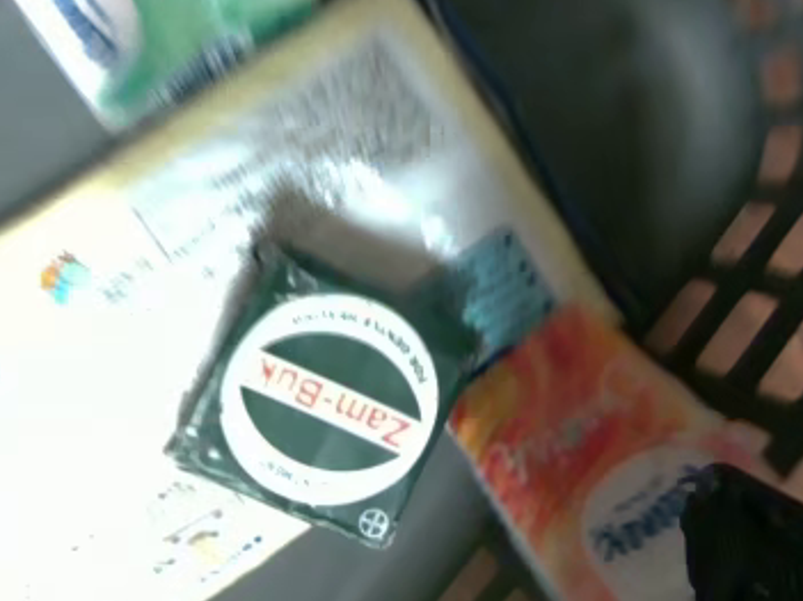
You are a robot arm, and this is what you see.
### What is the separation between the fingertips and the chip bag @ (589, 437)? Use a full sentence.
The distance from the fingertips to the chip bag @ (589, 437) is 110 mm.

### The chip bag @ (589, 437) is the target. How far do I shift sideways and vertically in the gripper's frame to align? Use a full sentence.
The in-plane displacement from the gripper axis to the chip bag @ (589, 437) amounts to 67 mm to the right and 50 mm down.

